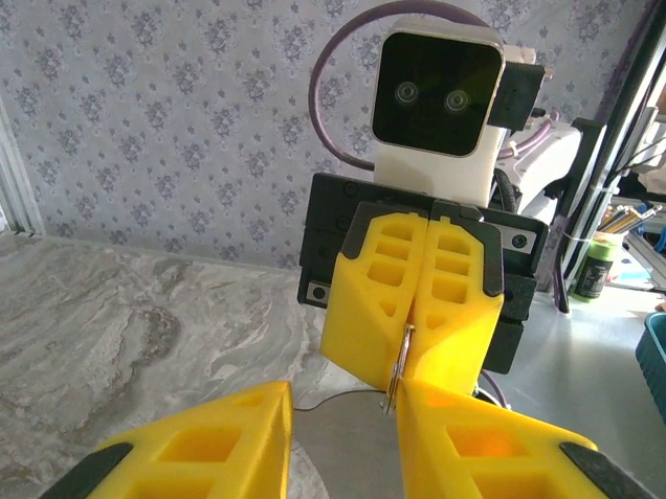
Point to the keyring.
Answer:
[404,350]

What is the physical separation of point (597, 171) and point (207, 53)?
2.021ft

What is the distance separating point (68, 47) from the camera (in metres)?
0.653

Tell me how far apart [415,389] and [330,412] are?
1.423 feet

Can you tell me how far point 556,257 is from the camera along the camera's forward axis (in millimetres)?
694

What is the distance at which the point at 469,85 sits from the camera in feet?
0.459

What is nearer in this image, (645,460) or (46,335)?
(645,460)

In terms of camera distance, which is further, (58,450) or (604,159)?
(604,159)

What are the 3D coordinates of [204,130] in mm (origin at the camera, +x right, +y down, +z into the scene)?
(-216, -201, 693)

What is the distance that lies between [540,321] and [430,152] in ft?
1.979

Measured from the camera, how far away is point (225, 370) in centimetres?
52.5

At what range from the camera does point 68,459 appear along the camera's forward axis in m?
0.411

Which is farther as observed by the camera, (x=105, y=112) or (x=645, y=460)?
(x=105, y=112)

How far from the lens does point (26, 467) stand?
0.403m

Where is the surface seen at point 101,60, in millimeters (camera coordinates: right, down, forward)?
(-372, -304, 656)

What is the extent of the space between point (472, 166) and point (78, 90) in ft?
2.462

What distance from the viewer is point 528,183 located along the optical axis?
1.192 ft

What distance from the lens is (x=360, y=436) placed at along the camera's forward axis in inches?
18.05
